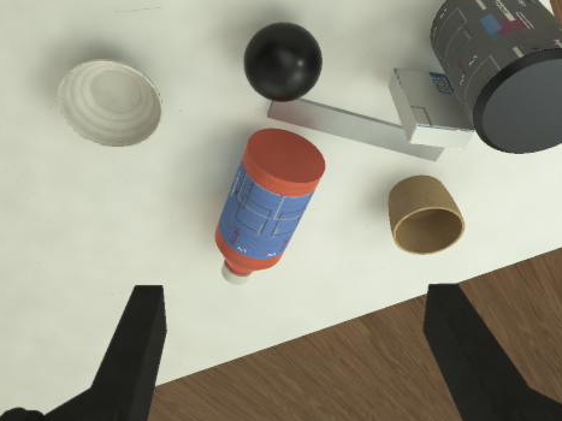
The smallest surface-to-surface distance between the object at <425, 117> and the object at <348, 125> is 3.2cm.
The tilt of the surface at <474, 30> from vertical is 0 deg.
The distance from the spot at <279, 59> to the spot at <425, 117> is 10.9cm.
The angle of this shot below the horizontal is 45 deg.
